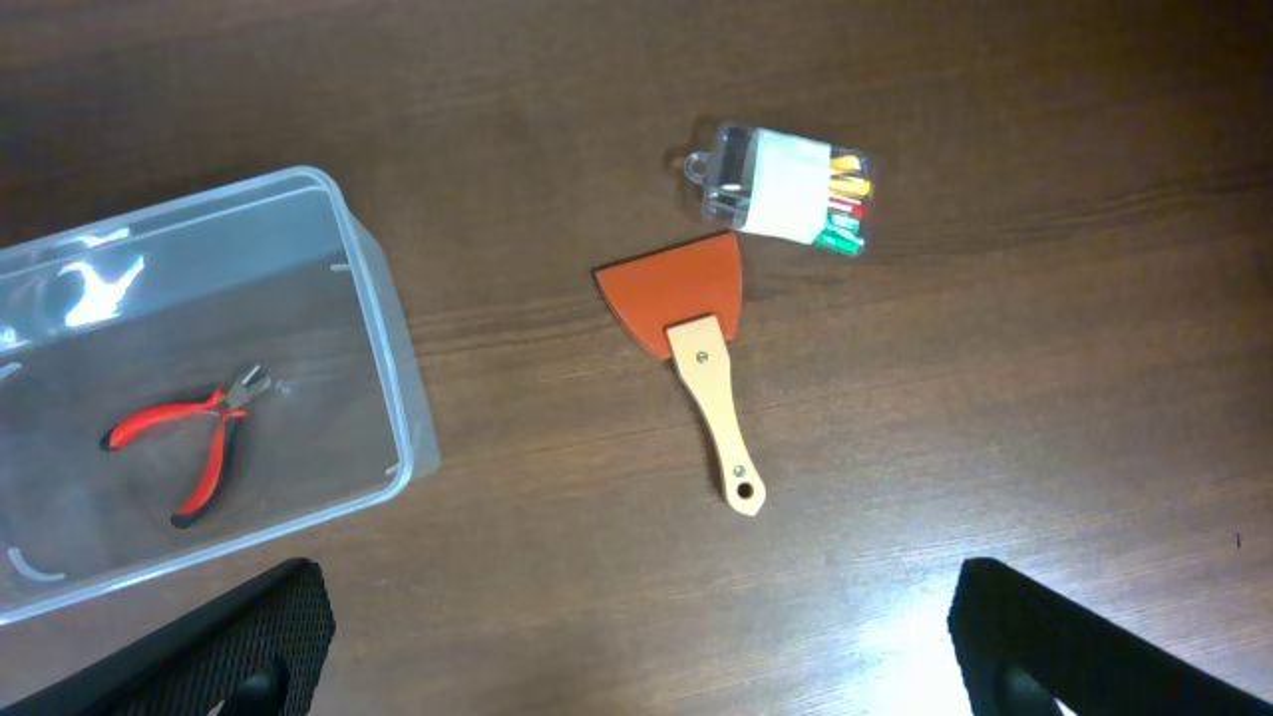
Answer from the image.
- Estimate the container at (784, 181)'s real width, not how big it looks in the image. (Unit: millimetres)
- 68 mm or so.
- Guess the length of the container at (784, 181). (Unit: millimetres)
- Somewhere around 127 mm.
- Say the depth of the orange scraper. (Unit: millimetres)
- Around 434 mm.
